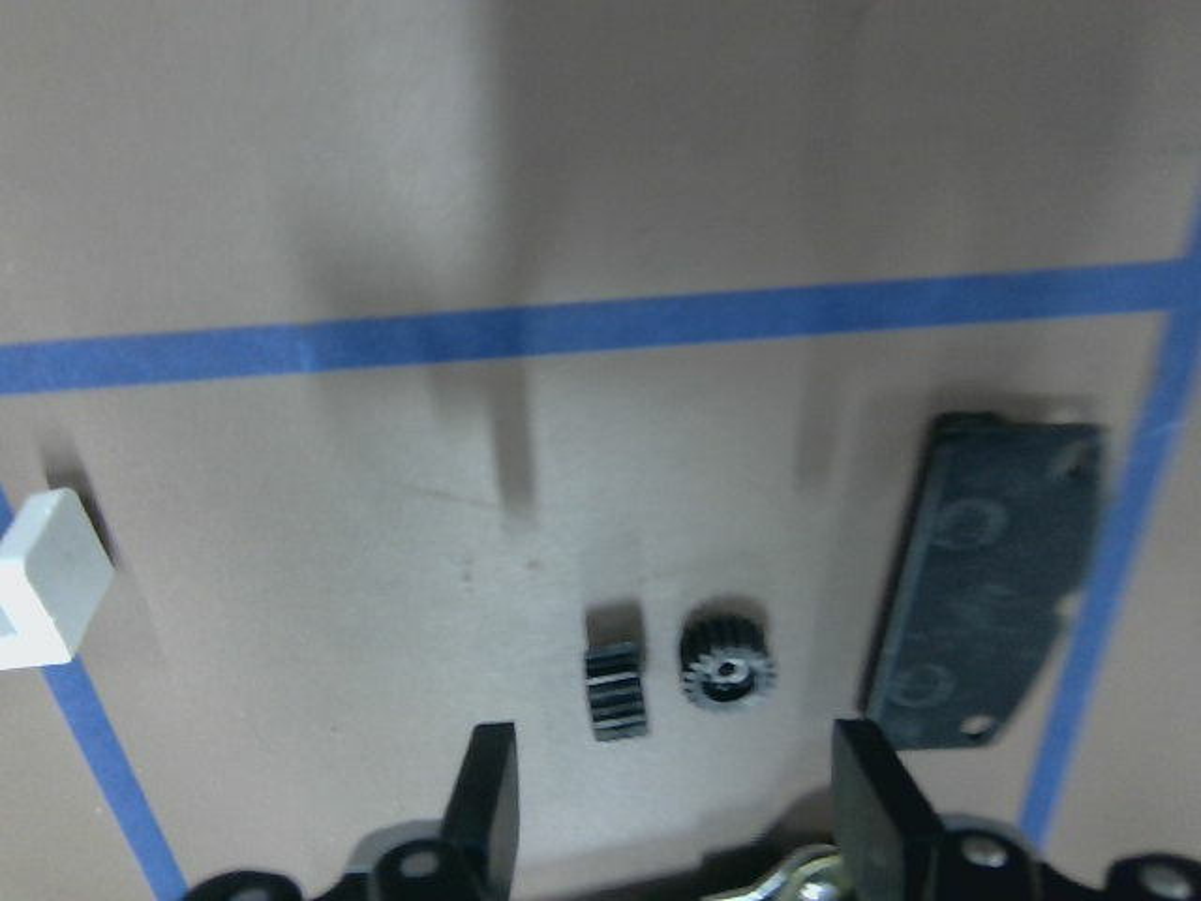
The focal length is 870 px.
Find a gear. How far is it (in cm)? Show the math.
Location: (727, 671)
Opposite edges: (724, 615), (729, 709)
Apparent size = sqrt((729 - 724)**2 + (709 - 615)**2) = 94 px
Real size ~ 2.2 cm
Depth = focal length * real size / apparent size = 870 * 2.2 / 94 = 20.4 cm
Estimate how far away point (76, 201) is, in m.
0.149
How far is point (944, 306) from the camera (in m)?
0.167
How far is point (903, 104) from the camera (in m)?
0.148
